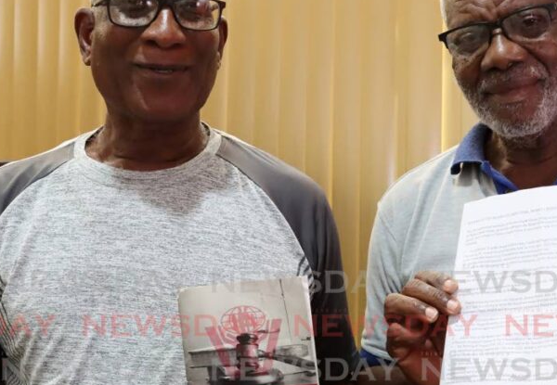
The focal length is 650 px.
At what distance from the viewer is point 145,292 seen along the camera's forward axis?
3.34ft

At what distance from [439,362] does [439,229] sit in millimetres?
235

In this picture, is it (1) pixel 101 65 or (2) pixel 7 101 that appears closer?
(1) pixel 101 65

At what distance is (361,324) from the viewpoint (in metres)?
2.31

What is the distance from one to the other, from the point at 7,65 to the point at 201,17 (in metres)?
2.03

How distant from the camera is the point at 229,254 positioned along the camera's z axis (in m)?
1.04

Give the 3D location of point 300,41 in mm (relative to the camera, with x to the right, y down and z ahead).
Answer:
(86, -564, 2499)

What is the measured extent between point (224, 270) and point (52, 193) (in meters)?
0.31

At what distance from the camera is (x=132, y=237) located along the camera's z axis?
41.4 inches

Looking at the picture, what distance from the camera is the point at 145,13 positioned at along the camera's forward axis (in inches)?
41.7

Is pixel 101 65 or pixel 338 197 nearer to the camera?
pixel 101 65

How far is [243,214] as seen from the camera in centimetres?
107

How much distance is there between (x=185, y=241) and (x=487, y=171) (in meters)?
0.52

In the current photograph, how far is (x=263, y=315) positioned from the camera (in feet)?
2.90

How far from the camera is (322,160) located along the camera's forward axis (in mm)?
2452

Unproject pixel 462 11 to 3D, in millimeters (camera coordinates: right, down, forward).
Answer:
(312, -306, 1103)

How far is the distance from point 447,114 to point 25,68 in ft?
5.62

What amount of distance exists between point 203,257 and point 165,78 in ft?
0.94

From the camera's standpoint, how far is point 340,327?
1.08 m

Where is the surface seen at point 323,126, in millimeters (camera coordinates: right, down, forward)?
(171, -244, 2455)
